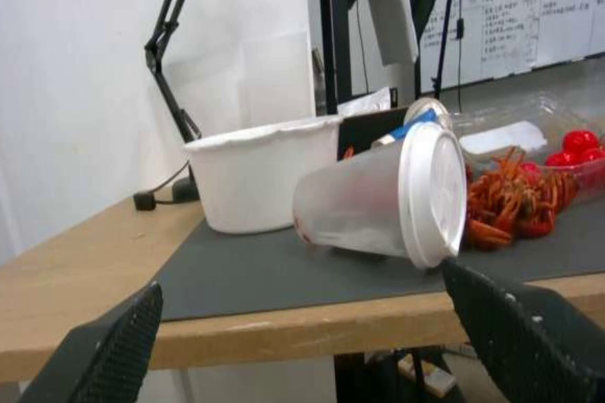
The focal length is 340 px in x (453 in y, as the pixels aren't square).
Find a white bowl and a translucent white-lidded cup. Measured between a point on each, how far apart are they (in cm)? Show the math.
White bowl: pixel (249, 170), depth ≈ 39.4 cm
Translucent white-lidded cup: pixel (393, 200), depth ≈ 25.3 cm
Gap in the image plane ≈ 12.4 cm
Depth gap = 39.4 − 25.3 = 14.1 cm
Distance = √(gap in the image plane² + depth gap²) = √(12.4² + 14.1²) = 18.8 cm
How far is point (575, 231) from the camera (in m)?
0.29
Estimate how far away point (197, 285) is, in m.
0.33
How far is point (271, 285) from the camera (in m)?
0.31
